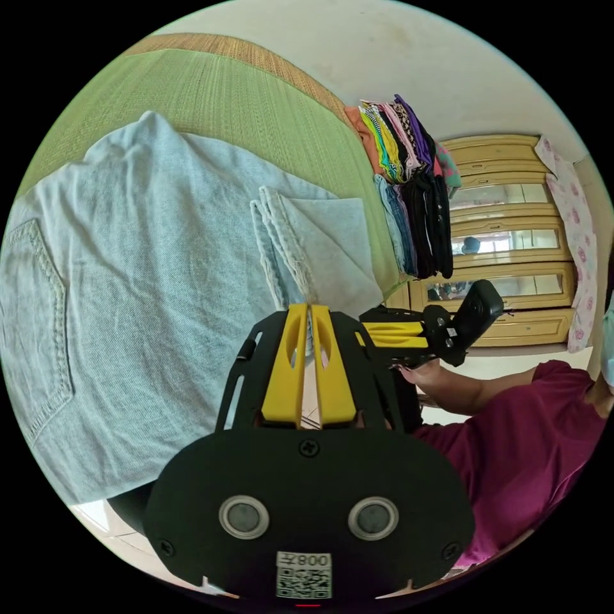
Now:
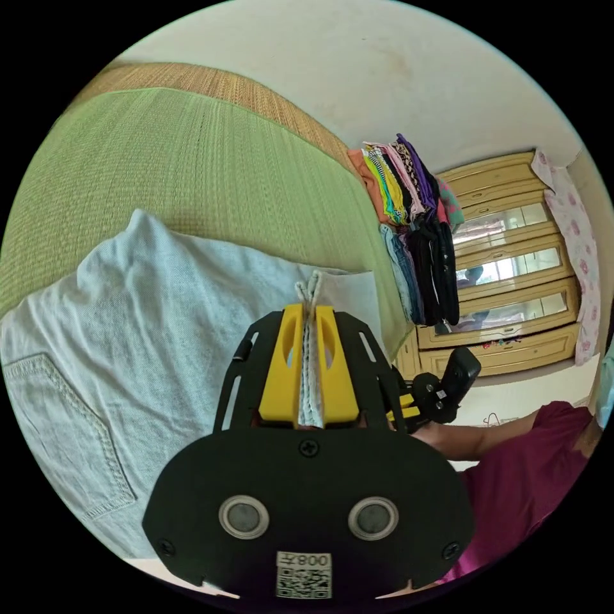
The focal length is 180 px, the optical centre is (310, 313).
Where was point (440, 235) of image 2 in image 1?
[434, 186]
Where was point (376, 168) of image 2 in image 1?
[372, 124]
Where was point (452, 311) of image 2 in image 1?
[445, 261]
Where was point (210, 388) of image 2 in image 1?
[180, 253]
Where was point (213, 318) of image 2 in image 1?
[195, 192]
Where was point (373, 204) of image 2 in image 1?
[369, 157]
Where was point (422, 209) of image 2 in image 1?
[418, 164]
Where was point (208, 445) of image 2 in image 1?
on the gripper
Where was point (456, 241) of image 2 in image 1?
[453, 208]
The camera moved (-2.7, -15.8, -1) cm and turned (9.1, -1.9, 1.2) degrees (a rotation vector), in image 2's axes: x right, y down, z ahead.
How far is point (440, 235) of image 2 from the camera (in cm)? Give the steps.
In image 1: (434, 186)
Lens distortion: too large to triangulate
Depth ~ 77.2 cm
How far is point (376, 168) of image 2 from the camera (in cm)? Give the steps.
In image 1: (372, 124)
Lens distortion: too large to triangulate
Depth ~ 92.0 cm
